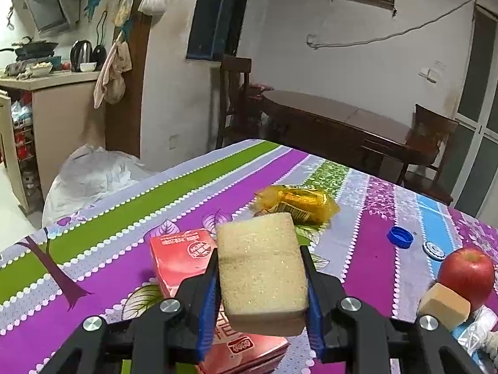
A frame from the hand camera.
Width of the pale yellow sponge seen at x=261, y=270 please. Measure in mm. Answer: About 34 mm.
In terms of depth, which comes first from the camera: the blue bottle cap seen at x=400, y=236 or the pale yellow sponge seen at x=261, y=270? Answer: It looks like the pale yellow sponge is nearer.
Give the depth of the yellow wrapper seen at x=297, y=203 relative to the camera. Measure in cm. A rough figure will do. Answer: The yellow wrapper seen at x=297, y=203 sits about 35 cm away.
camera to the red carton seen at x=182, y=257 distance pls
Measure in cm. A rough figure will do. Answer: I'd estimate 20 cm.
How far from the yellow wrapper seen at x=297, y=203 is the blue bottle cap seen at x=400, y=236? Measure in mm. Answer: About 179 mm apart.
